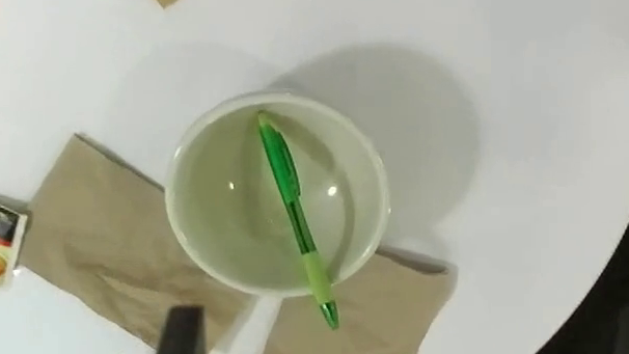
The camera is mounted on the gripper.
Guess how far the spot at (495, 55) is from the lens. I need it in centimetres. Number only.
47.4
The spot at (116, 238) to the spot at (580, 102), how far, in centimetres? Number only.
31.2
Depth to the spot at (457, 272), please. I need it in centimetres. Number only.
54.0
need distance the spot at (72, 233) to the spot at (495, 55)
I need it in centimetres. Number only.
29.8
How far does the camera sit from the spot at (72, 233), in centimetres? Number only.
51.2
